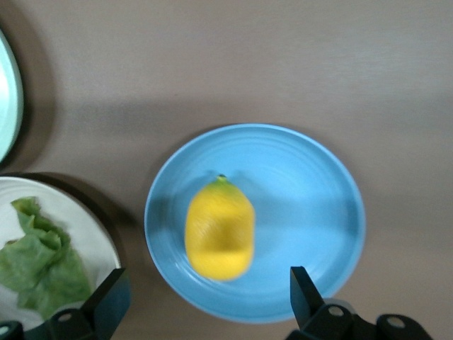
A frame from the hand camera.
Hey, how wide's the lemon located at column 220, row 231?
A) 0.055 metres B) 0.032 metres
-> A
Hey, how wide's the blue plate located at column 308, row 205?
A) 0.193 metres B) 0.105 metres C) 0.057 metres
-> A
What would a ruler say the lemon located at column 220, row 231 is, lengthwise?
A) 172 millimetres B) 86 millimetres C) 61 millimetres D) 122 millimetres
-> B
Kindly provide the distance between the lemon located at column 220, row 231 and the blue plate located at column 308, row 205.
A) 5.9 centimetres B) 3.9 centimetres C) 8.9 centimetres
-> C
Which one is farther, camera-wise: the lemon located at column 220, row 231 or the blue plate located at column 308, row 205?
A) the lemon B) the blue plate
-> B
